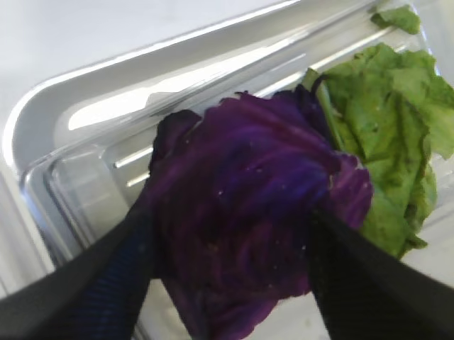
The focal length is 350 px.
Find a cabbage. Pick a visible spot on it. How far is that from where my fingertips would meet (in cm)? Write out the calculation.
Where the fingertips would meet: pixel (230, 233), depth: about 12.1 cm
Cabbage: pixel (240, 176), depth: about 13.1 cm
Forward = object depth - fingertip depth = 13.1 - 12.1 = 1.0 cm
Right of the fingertips: about 0.4 cm
Down from the fingertips: about -1.9 cm
Distance = sqrt(forward^2 + right^2 + down^2) = sqrt(1.0^2 + 0.4^2 + (-1.9)^2) = 2.2 cm
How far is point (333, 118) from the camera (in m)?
0.167
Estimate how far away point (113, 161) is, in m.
0.176
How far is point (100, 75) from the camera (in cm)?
17.1
